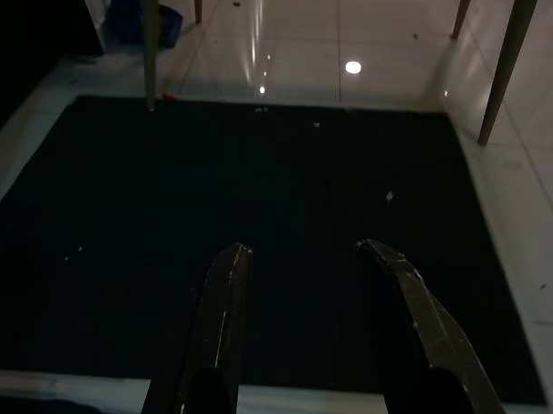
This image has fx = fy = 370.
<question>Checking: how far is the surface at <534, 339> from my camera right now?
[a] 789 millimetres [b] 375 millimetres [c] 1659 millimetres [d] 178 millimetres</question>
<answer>a</answer>
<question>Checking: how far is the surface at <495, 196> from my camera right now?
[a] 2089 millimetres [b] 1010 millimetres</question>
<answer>b</answer>
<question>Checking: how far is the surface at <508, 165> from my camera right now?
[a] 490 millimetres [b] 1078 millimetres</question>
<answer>b</answer>
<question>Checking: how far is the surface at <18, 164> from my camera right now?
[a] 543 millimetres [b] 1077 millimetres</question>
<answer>b</answer>
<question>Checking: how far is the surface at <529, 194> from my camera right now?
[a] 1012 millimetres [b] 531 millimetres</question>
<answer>a</answer>
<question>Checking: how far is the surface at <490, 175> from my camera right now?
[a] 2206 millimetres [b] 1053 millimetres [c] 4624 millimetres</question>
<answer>b</answer>
